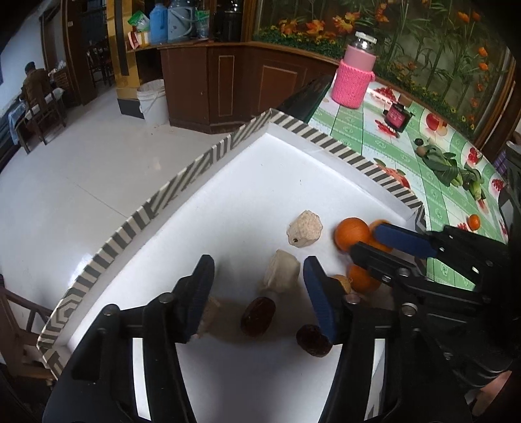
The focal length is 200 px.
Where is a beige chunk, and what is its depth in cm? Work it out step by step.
Pixel: (304, 231)
Endpoints: (291, 244), (318, 217)
Size in the image = sqrt((318 - 291)^2 + (244 - 217)^2) = 38 px
True size ≈ 3.1 cm
Depth = focal length * true size / size in the image = 200 * 3.1 / 38 = 16.3 cm
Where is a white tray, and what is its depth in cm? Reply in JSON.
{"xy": [230, 207], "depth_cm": 17.4}
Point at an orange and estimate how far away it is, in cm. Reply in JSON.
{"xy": [351, 231], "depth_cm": 15.2}
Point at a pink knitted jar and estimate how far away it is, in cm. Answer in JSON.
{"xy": [351, 83], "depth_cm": 33.0}
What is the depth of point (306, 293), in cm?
14.3
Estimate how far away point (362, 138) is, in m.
0.307
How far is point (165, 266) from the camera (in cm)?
13.4
